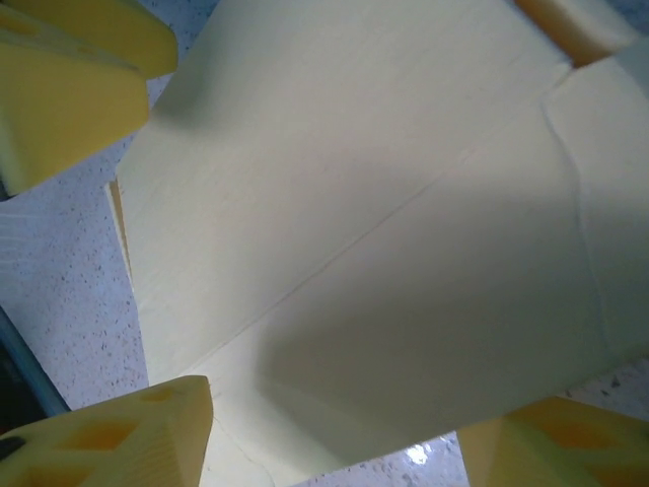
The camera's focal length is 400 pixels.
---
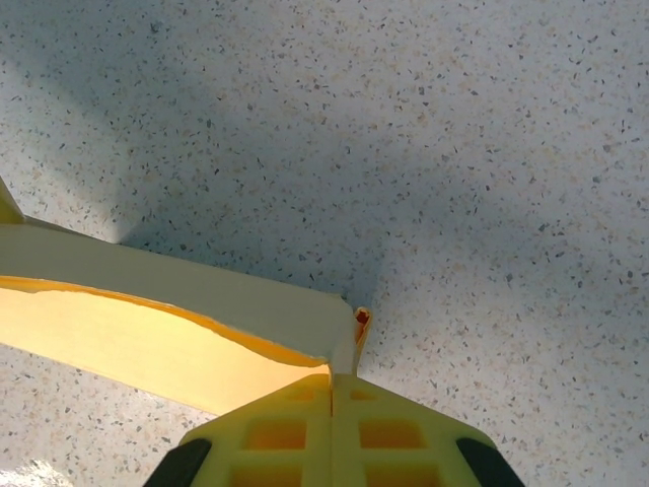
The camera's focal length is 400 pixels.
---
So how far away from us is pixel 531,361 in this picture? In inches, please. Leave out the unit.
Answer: 8.0
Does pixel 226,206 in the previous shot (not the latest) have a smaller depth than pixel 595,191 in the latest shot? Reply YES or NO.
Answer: YES
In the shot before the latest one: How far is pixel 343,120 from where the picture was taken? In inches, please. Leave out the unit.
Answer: 3.5
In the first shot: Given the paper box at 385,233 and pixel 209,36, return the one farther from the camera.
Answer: pixel 209,36
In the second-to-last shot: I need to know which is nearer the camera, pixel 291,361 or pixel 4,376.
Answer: pixel 291,361
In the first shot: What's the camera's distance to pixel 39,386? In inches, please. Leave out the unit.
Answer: 13.5
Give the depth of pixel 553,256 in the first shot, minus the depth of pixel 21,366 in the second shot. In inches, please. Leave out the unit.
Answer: -7.0
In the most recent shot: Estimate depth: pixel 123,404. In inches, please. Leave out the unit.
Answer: 9.0
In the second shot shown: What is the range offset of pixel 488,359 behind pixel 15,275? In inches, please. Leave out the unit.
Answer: 4.4
